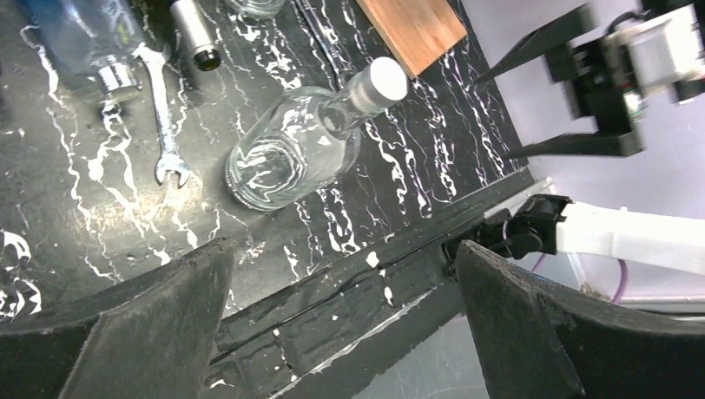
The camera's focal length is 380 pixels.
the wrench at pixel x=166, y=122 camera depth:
40.2 cm
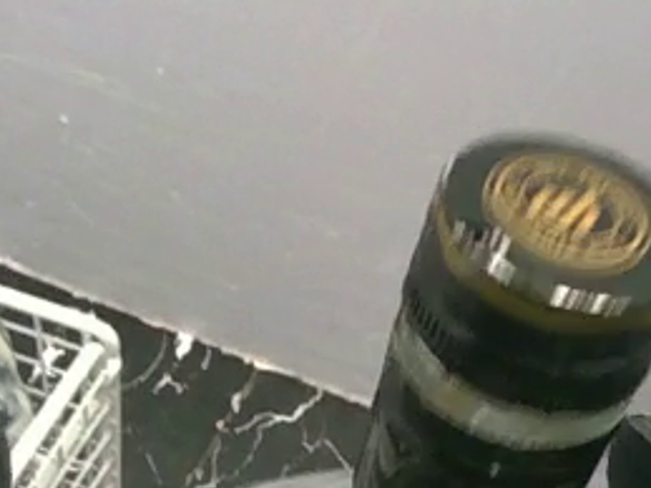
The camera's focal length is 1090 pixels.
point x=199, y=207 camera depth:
42.6 cm
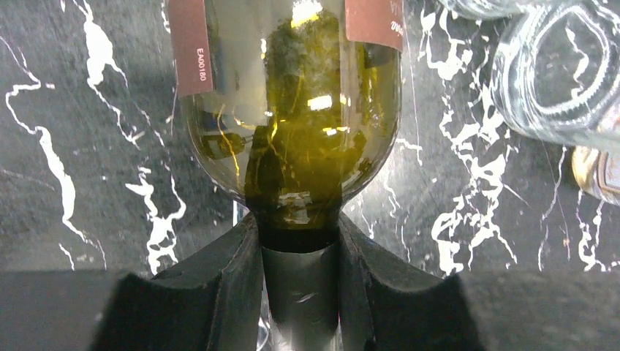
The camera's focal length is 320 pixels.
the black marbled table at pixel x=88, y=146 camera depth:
16.0 cm
